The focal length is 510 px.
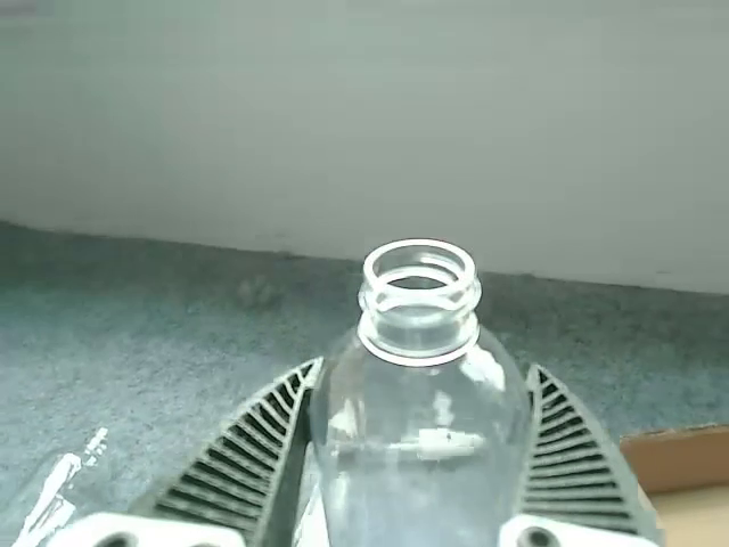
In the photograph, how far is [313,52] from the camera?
1.398 feet

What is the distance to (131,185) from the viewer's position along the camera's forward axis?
55.1 centimetres

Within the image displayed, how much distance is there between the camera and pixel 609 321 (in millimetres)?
406

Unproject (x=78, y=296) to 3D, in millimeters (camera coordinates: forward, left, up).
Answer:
(491, 285, -21)

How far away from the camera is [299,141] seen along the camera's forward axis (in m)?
0.471

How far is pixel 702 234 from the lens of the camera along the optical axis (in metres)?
0.413

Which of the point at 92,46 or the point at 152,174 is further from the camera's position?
the point at 152,174

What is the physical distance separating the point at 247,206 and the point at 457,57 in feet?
0.825

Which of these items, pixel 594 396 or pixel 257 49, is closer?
pixel 594 396

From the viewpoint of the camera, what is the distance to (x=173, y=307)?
1.525ft

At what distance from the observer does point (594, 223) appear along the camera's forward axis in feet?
1.423

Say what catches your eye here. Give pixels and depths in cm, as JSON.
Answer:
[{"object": "bottle", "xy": [420, 365], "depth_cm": 10.3}]

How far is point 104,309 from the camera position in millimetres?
468

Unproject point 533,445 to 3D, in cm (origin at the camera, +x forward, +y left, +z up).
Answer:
(9.7, -2.9, -3.2)

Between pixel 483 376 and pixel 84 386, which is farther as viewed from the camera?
pixel 84 386

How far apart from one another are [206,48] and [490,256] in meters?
0.313

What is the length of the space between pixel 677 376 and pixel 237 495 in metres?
0.353
